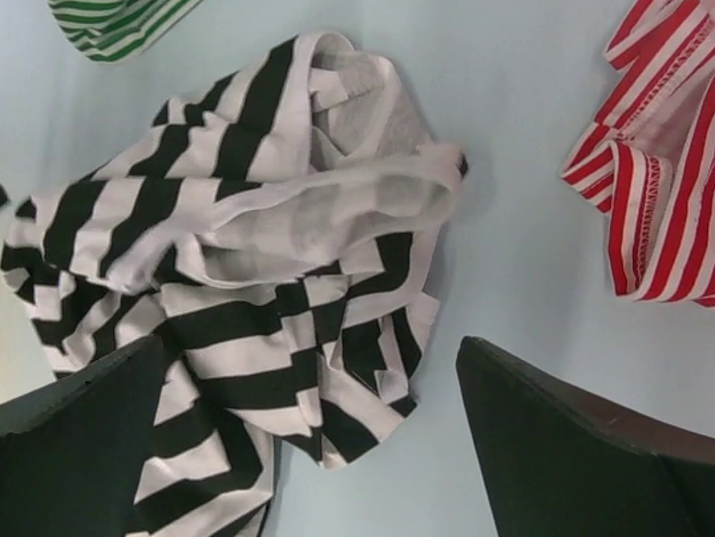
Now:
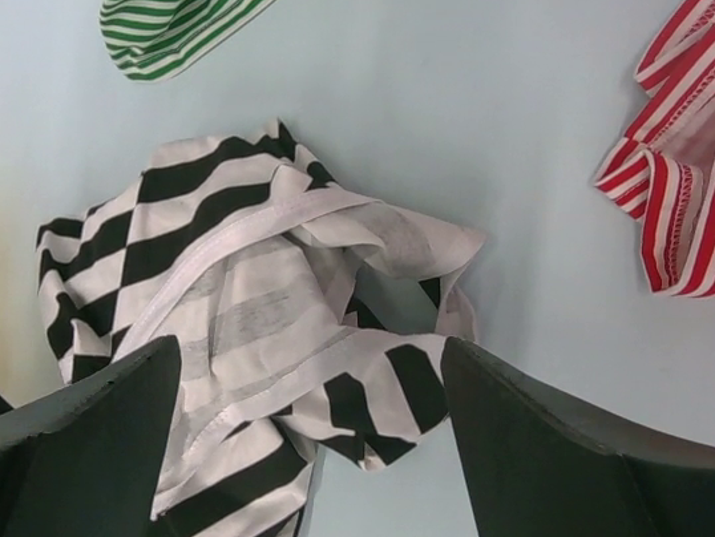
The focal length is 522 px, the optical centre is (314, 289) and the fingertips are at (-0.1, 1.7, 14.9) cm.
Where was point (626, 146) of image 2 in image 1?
[595, 133]
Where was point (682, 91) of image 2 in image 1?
[653, 72]
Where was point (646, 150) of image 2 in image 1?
[612, 140]
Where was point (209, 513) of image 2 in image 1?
[178, 506]
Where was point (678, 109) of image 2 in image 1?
[649, 93]
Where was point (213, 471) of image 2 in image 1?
[182, 464]
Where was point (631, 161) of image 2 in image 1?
[599, 150]
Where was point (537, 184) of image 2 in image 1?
[503, 174]
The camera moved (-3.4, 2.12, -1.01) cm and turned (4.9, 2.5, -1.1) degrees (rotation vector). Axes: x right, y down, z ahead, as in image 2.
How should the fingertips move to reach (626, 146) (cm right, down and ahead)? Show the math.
Match in image 1: (595, 133)
Lens distortion: small
With the camera's turn undone = (595, 133) rotated by (-4.9, -2.5, 1.1) degrees = (563, 188)
Shift in x = 563 - 626 = -63 px
Pixels from centre = 563 - 314 = 249 px
Depth = (focal length * move right - pixels from centre * move ahead) / shift = (522 * (-3.4) - 249 * (-1.01)) / (-63) = (-1774.8 - (-251.49)) / (-63) = -1523.31 / (-63) = 24.2 cm
Right of the camera ~ 14.7 cm
Down from the camera ~ -6.7 cm
Offset = (right, down, depth) - fingertips = (14.7, -6.7, 24.2) - (-0.1, 1.7, 14.9) = (14.8, -8.4, 9.3) cm
If I closed now, would that point be between the fingertips? no
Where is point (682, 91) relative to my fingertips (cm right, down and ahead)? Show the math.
Match in image 1: (653, 72)
Lens distortion: small
With the camera's turn undone = (653, 72) rotated by (-4.9, -2.5, 1.1) degrees = (615, 133)
Shift in x = 615 - 682 = -67 px
Pixels from centre = 615 - 314 = 301 px
Depth = (focal length * move right - pixels from centre * move ahead) / shift = (522 * (-3.4) - 301 * (-1.01)) / (-67) = (-1774.8 - (-304.01)) / (-67) = -1470.79 / (-67) = 22.0 cm
Right of the camera ~ 15.8 cm
Down from the camera ~ -8.4 cm
Offset = (right, down, depth) - fingertips = (15.8, -8.4, 22.0) - (-0.1, 1.7, 14.9) = (15.9, -10.1, 7.1) cm
If I closed now, would that point be between the fingertips? no
